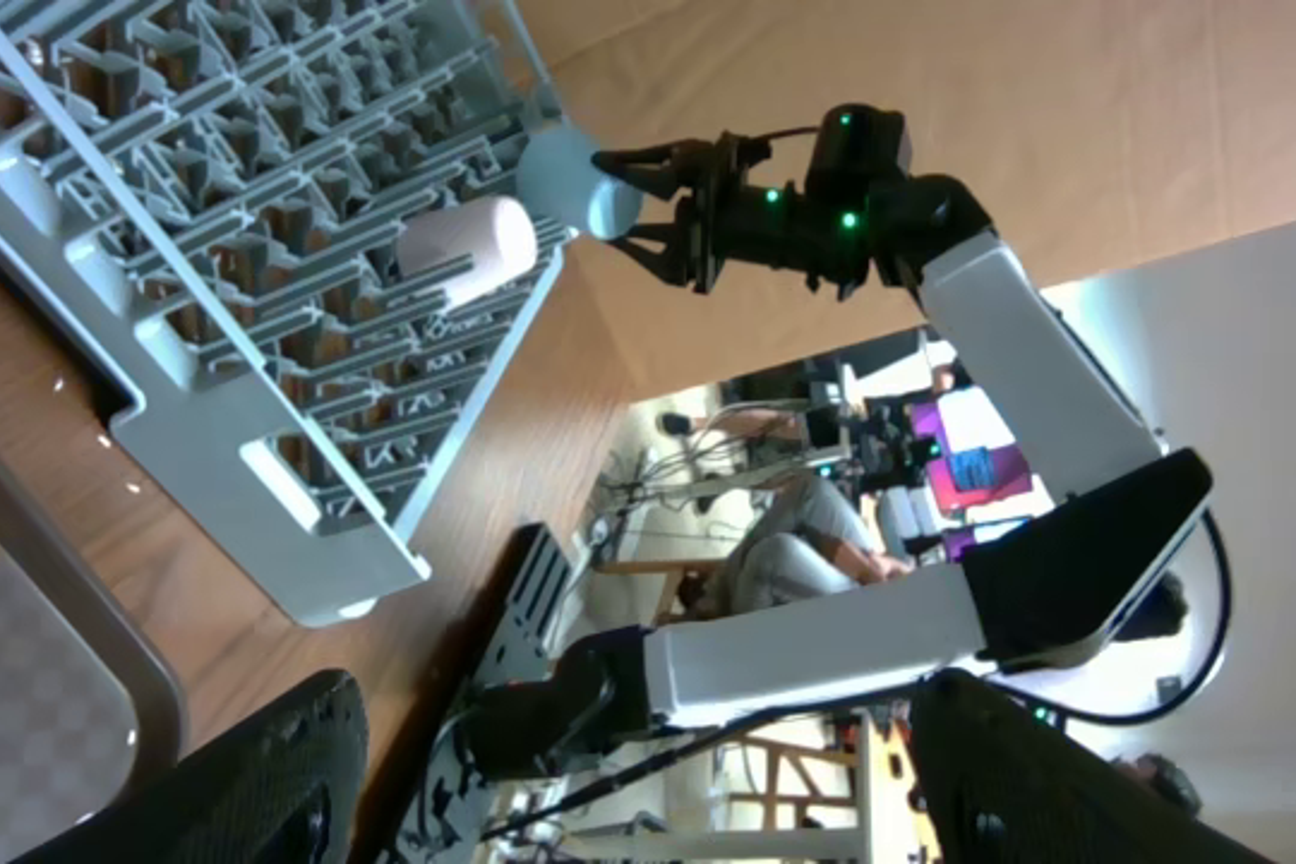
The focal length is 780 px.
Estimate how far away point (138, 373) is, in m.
0.350
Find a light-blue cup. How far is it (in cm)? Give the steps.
Position in the image: (567, 190)
Endpoints: (529, 144), (619, 234)
Span in pixels = sqrt((619 - 529)^2 + (234 - 144)^2) = 127 px
Physical span: about 10.5 cm
Distance from the camera = focal length * physical span / span in pixels = 780 * 10.5 / 127 = 64.5 cm
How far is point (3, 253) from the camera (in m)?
0.336
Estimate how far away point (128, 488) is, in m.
0.378
